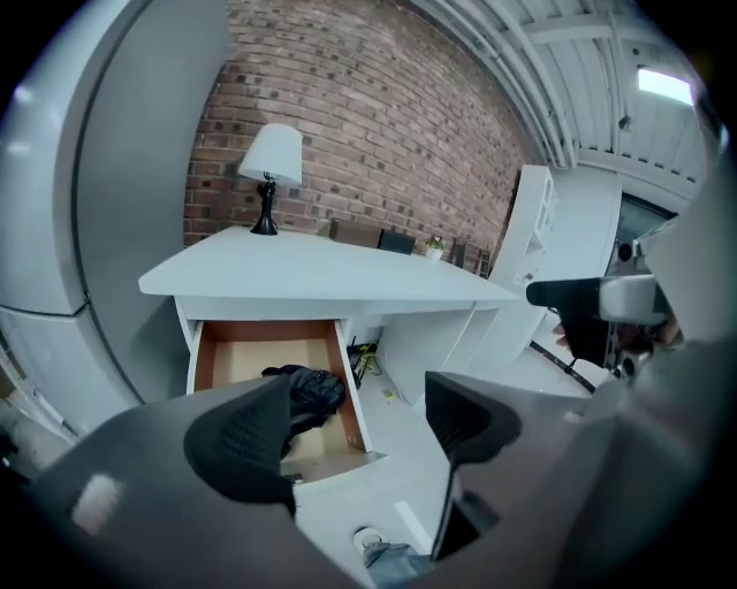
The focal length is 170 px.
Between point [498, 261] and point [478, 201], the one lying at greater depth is point [498, 261].
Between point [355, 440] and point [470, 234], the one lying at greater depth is point [470, 234].
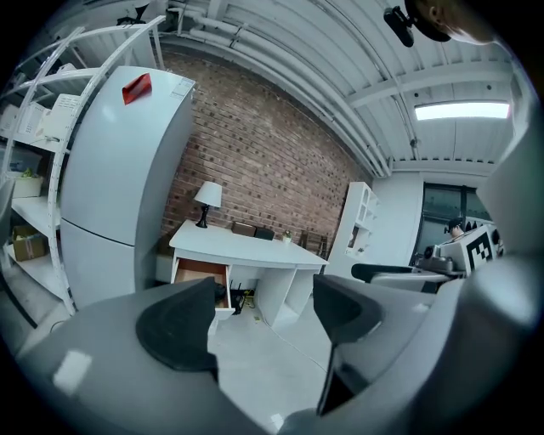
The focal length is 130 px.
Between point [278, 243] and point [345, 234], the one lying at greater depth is point [345, 234].
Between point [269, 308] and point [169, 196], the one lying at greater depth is point [269, 308].
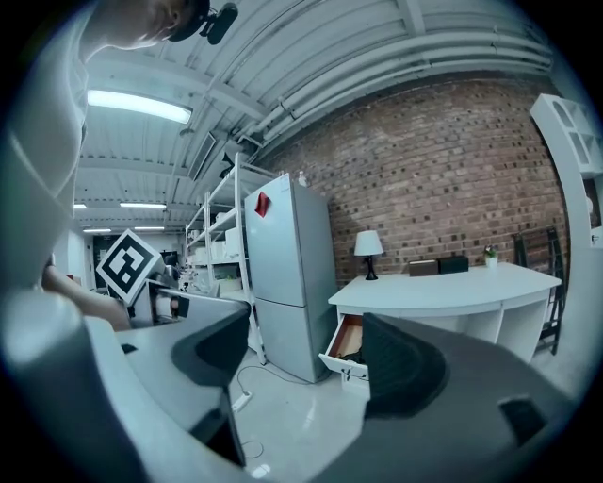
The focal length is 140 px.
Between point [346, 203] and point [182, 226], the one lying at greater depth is point [182, 226].
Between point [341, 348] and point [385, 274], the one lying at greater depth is point [385, 274].
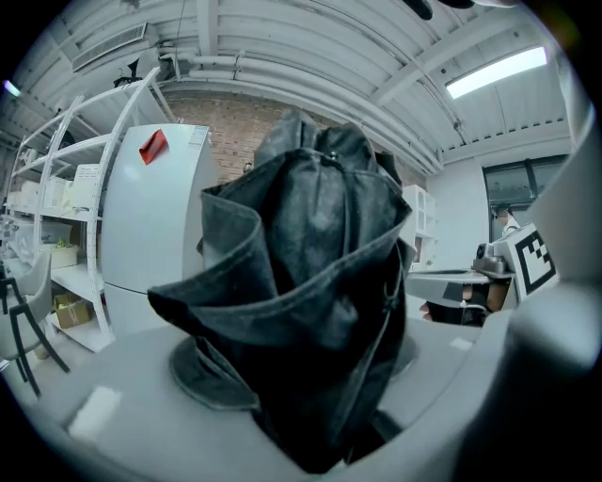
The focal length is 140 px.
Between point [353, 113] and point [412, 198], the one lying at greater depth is point [412, 198].
